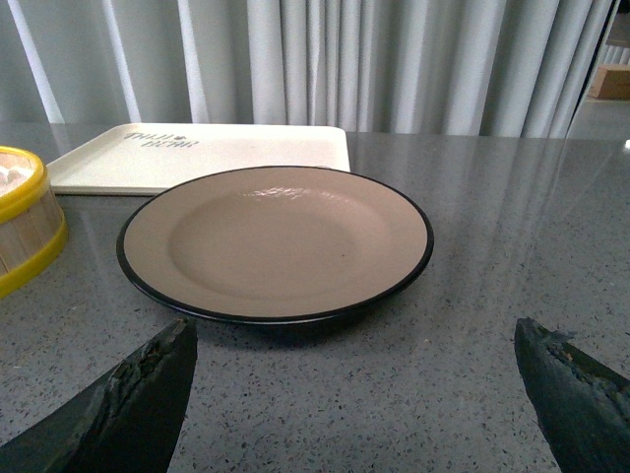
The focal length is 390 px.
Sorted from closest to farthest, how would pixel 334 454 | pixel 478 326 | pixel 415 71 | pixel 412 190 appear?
pixel 334 454 → pixel 478 326 → pixel 412 190 → pixel 415 71

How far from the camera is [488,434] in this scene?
0.197 m

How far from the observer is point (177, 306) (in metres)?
0.208

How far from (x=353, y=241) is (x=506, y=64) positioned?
0.518 meters

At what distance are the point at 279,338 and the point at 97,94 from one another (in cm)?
70.4

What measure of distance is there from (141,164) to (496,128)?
1.935 ft

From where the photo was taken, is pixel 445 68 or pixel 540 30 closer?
pixel 540 30

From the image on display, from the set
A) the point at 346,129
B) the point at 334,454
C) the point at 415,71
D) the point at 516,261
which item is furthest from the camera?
the point at 346,129

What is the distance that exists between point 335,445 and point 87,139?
2.144 ft

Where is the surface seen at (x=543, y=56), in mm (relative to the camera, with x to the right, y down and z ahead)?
(360, -291, 611)

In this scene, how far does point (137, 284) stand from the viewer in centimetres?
22.4

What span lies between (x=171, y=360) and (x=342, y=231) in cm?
25.3

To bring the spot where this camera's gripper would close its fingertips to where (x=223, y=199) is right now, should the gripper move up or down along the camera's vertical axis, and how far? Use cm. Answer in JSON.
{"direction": "up", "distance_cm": 6.0}

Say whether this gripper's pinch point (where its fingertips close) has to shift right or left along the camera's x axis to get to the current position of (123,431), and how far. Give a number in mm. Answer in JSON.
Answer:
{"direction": "left", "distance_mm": 43}

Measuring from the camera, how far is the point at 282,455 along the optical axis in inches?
7.38

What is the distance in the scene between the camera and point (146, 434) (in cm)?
7.7

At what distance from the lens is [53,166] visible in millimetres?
497

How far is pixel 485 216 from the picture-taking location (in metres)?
0.414

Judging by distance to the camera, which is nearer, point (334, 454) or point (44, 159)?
point (334, 454)

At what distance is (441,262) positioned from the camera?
1.101 ft

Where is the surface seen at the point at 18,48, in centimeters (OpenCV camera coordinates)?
(-52.0, -33.7, 68.0)

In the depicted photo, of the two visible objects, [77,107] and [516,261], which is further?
[77,107]

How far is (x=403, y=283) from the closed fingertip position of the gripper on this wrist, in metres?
0.137

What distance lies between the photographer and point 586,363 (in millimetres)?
79

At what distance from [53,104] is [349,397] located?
77.5cm

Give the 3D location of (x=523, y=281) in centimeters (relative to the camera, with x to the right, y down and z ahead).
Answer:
(16.7, 3.2, 31.3)

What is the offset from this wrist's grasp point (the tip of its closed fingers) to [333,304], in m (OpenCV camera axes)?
(0.002, 0.012, 0.118)
